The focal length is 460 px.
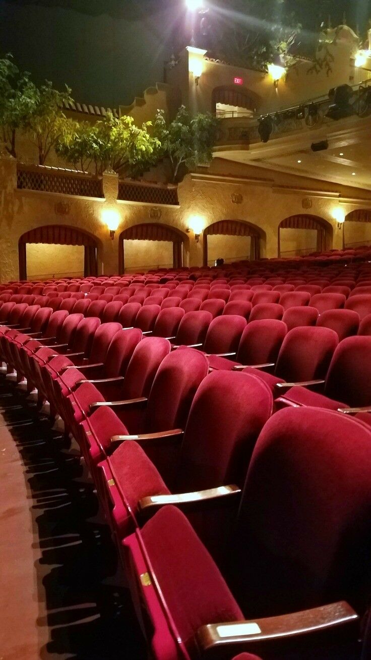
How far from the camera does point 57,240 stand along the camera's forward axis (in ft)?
24.3

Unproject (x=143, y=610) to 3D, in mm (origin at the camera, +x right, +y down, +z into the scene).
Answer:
(-56, 371, 611)

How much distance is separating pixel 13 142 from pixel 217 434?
7.66 metres

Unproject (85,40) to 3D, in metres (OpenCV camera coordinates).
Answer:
(-2.11, -6.14, 9.76)

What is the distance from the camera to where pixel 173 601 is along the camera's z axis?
572 mm

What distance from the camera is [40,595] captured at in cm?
100

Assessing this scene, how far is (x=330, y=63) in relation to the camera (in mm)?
10820

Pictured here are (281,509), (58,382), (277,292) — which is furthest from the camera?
(277,292)

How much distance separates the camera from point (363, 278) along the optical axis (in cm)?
344

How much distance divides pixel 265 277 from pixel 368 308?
7.70ft

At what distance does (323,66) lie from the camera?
10.8 m

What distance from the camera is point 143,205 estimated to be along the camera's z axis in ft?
26.7

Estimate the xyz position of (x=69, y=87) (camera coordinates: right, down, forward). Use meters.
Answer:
(-2.39, -5.01, 9.52)

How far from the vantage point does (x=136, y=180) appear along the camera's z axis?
8.05m

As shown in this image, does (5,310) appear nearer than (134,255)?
Yes

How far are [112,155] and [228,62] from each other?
4.35m

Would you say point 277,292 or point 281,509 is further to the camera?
point 277,292

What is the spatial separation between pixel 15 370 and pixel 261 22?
10980mm

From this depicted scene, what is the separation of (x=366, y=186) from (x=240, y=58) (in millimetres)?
4282

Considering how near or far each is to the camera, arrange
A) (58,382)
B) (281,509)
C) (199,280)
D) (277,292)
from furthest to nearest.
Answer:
(199,280)
(277,292)
(58,382)
(281,509)

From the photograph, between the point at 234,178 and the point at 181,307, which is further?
the point at 234,178

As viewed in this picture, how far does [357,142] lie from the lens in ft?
26.1

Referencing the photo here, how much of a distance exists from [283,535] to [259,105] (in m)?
11.7
